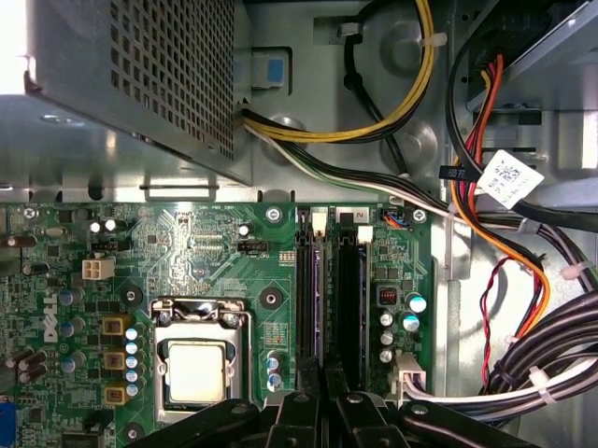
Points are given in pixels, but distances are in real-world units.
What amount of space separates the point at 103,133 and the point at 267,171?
0.130 meters

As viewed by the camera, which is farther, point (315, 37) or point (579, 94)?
point (315, 37)

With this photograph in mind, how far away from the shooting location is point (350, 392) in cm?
11.6

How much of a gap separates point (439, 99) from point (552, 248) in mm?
96

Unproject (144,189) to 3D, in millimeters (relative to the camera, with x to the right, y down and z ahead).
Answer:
(-83, -21, 200)

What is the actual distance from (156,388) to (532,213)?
18.6 centimetres

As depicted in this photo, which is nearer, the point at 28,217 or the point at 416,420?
the point at 416,420

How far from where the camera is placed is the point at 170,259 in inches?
7.63

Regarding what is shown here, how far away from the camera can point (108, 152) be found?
97 millimetres

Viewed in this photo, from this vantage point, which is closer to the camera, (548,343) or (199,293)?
(548,343)

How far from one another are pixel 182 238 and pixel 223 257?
24 mm

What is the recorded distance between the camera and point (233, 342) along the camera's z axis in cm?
18.7

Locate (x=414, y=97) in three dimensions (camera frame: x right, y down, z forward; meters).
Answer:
(0.048, -0.053, 0.151)

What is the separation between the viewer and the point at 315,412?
0.100 meters

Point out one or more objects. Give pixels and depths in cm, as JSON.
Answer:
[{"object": "perforated power supply", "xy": [140, 85], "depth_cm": 7.9}, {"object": "processor socket", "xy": [195, 370], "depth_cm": 18.8}]

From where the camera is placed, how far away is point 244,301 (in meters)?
0.191

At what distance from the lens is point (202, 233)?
0.193 metres

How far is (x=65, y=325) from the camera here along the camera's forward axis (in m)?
0.192
